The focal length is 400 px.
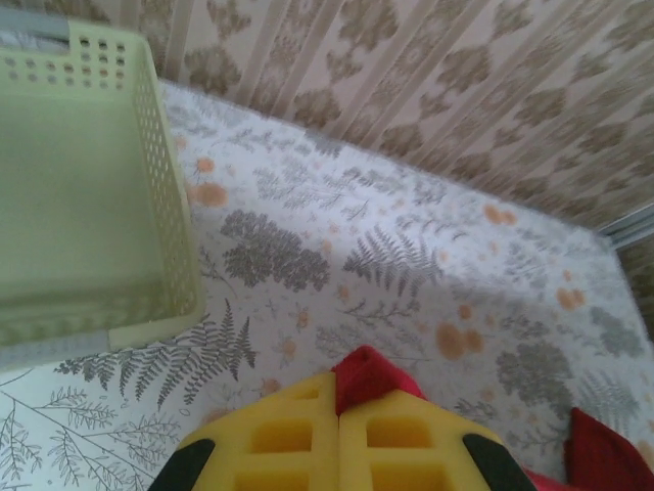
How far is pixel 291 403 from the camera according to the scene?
75mm

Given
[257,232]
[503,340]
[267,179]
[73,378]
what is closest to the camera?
[73,378]

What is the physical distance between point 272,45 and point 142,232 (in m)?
0.259

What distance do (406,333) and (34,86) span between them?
1.515 feet

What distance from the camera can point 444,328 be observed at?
0.500 meters

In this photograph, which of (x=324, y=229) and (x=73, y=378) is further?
(x=324, y=229)

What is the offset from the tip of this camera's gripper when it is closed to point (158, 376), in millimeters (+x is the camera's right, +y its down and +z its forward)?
(-146, 75, 239)

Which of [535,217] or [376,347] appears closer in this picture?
[376,347]

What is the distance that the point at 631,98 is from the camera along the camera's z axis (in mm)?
542

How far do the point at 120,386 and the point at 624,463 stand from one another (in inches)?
22.42

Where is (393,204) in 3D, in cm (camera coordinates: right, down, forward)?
(8.9, -5.9, 56.1)

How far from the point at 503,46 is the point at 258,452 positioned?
0.532 m

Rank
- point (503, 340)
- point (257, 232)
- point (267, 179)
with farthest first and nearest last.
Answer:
point (503, 340) > point (267, 179) > point (257, 232)

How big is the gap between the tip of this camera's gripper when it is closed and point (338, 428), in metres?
0.028

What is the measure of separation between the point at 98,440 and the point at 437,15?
51.4 centimetres

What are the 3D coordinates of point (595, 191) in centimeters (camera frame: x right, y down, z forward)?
(48.9, -10.0, 72.8)

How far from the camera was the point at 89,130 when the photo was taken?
400mm

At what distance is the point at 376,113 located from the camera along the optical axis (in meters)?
0.553

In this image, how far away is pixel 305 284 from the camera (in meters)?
0.436

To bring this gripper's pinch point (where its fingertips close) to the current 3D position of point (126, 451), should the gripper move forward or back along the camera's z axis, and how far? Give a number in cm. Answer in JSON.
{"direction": "forward", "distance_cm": 20.6}

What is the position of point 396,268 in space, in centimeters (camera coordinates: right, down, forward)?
(8.5, 2.8, 50.9)

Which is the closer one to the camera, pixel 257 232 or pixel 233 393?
pixel 233 393

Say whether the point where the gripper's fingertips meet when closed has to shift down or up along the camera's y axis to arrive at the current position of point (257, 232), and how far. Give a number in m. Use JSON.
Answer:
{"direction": "up", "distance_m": 0.049}

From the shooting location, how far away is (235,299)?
1.290 ft

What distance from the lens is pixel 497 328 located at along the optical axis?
1.783 ft

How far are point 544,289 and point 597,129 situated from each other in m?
0.256

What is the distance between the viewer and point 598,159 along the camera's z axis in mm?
650
